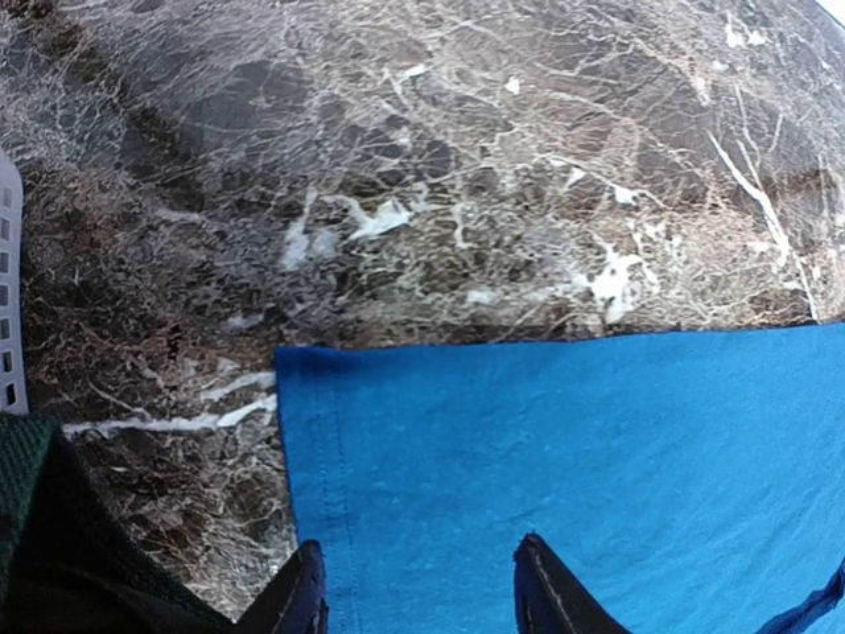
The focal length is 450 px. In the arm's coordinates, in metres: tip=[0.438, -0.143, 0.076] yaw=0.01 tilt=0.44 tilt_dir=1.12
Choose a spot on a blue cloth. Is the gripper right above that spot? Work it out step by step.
Blue cloth: pixel (674, 461)
Spot straight below the gripper: (386, 474)
Error right in the image: about 0.126 m
Error up in the image: about -0.014 m (measured in the arm's xy plane; from this camera angle, the point appears above the landing spot)
Image right, in the arm's axes = (cos(yaw), sin(yaw)) = (cos(0.01), sin(0.01)) = (1.000, 0.010)
Image up, in the arm's axes = (-sin(yaw), cos(yaw)) = (-0.010, 1.000)
Move = error right * image right + error up * image up = 0.126 * (1.000, 0.010) + (-0.014) * (-0.010, 1.000) = (0.126, -0.013) m
Goal = tip + move = (0.438, -0.143) + (0.126, -0.013) = (0.564, -0.156) m
Distance to move = sqrt(0.126^2 + (-0.013)^2) = 0.127 m
Lined up (within 0.02 m)? 0.127 >= 0.02, so no
